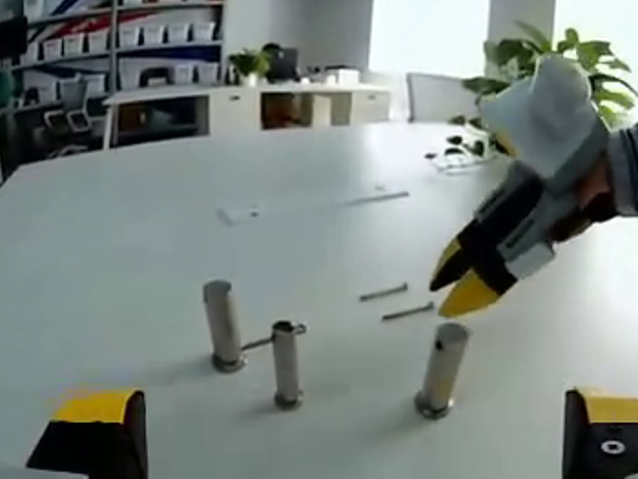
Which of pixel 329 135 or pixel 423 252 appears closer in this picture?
pixel 423 252

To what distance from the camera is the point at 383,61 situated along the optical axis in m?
4.06

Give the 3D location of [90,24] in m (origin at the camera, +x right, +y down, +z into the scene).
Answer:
(-3.132, -2.816, 3.916)

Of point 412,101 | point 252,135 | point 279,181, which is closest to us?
point 279,181

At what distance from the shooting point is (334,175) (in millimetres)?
703

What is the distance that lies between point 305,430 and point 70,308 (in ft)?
0.82

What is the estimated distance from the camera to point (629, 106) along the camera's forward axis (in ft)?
1.96

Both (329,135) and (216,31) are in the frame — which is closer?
(329,135)

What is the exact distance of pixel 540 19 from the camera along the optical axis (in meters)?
2.11

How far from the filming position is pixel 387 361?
0.907ft

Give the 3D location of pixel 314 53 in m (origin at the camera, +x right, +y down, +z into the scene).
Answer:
(-0.101, -2.800, 5.366)

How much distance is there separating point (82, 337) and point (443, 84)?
1826mm

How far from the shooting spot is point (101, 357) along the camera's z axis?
25.9 cm

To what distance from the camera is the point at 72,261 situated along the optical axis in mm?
385

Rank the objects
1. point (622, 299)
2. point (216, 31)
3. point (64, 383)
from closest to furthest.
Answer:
point (64, 383), point (622, 299), point (216, 31)

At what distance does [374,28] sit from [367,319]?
462.1 centimetres

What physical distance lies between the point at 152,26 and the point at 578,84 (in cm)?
542.2

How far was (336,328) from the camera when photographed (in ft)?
1.02

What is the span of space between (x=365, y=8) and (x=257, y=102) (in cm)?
247.1

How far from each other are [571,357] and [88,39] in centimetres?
545.1

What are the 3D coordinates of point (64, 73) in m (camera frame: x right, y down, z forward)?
(-3.307, -2.064, 3.829)

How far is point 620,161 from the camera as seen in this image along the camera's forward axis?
0.629ft

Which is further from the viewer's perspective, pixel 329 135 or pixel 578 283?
pixel 329 135
